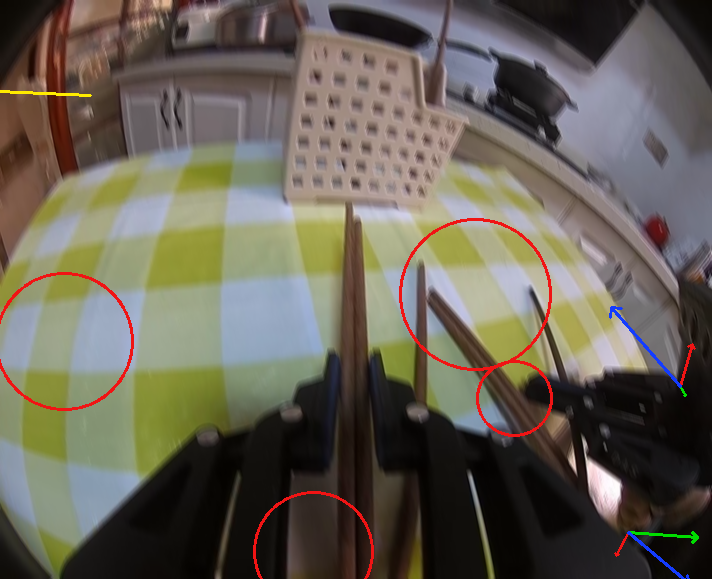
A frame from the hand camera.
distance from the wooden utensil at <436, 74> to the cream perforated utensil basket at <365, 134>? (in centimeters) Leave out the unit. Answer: 12.0
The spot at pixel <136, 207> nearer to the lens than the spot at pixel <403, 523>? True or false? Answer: false
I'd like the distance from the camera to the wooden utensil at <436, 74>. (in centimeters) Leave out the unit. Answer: 20.0
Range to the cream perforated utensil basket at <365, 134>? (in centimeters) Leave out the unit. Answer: 18.7
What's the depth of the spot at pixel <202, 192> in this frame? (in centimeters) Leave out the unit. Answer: 21.4
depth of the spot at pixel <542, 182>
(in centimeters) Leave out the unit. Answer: 45.4
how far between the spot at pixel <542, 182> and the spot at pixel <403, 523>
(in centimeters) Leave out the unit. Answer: 62.6
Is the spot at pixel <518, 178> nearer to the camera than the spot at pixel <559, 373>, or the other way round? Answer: spot at pixel <559, 373>
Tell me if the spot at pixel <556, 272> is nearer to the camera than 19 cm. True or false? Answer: false
